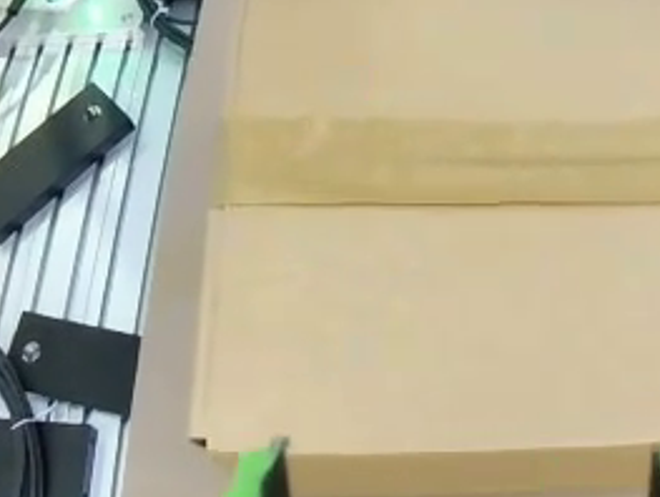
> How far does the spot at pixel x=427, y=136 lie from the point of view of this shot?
39.6 centimetres
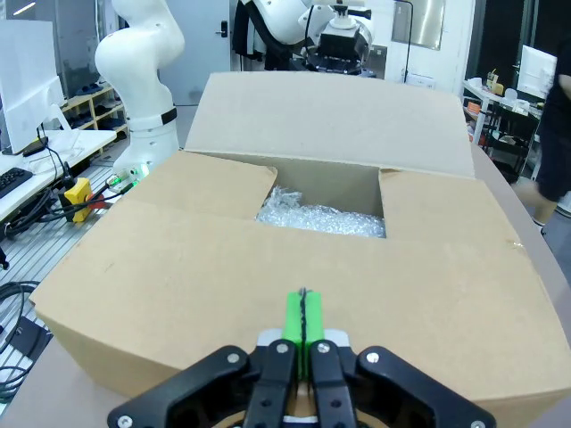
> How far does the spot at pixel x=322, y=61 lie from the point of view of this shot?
41.7 centimetres
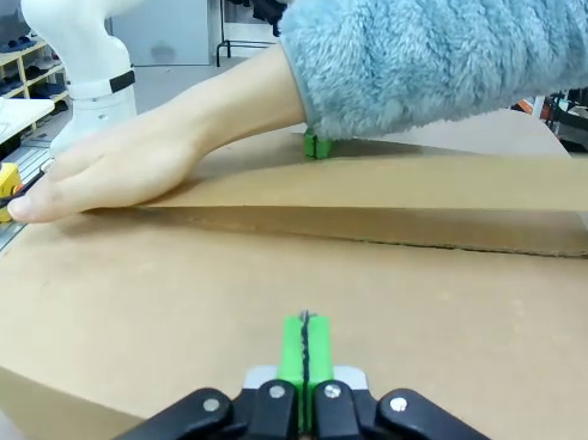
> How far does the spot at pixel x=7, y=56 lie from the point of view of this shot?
234.0 centimetres
